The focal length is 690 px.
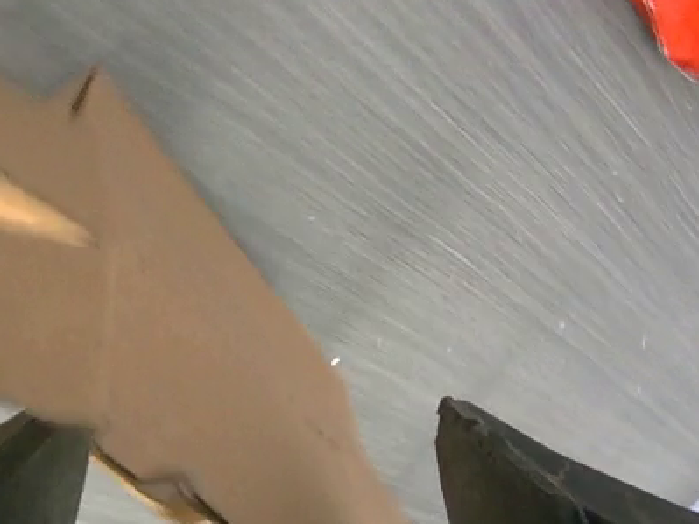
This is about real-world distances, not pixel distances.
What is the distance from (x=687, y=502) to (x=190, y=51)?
2.173 feet

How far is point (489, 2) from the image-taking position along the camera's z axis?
0.35 m

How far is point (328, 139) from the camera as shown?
339 mm

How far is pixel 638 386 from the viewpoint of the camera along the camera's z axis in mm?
561

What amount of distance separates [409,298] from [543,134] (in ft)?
0.38

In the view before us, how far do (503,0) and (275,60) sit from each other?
0.12 m

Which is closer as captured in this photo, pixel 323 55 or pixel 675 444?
pixel 323 55

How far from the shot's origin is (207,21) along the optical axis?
289mm

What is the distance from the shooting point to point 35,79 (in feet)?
0.88

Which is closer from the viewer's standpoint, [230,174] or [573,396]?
[230,174]

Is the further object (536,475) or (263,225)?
(263,225)

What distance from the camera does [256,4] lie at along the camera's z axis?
0.969 ft

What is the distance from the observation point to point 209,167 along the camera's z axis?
12.47 inches

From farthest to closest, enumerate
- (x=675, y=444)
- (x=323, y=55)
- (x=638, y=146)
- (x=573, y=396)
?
1. (x=675, y=444)
2. (x=573, y=396)
3. (x=638, y=146)
4. (x=323, y=55)

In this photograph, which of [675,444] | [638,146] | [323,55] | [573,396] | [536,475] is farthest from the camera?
[675,444]

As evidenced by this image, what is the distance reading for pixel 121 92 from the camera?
0.932 ft

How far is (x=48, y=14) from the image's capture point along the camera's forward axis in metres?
0.26

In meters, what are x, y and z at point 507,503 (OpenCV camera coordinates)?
(0.024, 0.038, 0.106)

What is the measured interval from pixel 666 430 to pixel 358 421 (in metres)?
0.32

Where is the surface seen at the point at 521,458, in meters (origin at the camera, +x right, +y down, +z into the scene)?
(0.026, 0.030, 0.105)

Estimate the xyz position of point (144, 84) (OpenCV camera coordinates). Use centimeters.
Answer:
(-8.6, -7.4, 28.8)

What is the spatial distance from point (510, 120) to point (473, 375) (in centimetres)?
17.2

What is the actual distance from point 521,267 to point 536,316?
4.6 cm
